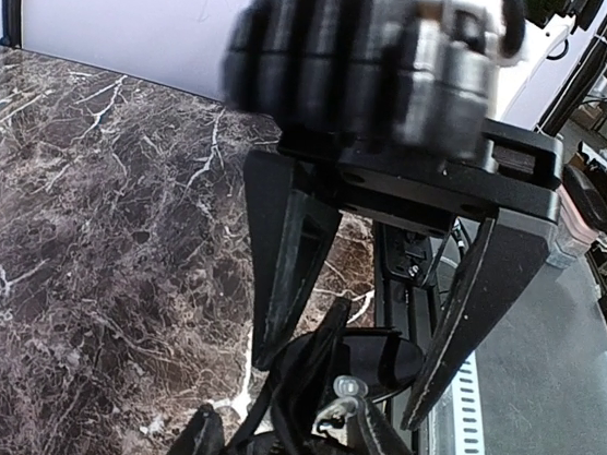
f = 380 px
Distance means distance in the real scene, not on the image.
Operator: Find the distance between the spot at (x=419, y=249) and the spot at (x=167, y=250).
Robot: 28.7 centimeters
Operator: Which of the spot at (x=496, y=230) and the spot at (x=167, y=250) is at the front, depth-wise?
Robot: The spot at (x=496, y=230)
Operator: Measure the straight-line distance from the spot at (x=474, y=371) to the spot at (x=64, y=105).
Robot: 60.1 centimeters
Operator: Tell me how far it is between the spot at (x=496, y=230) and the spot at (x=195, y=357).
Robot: 24.8 centimeters
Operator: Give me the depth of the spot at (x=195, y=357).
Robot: 27.5 centimeters
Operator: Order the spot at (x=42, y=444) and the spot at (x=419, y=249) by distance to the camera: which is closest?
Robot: The spot at (x=42, y=444)
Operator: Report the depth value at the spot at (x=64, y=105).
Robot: 41.8 centimeters
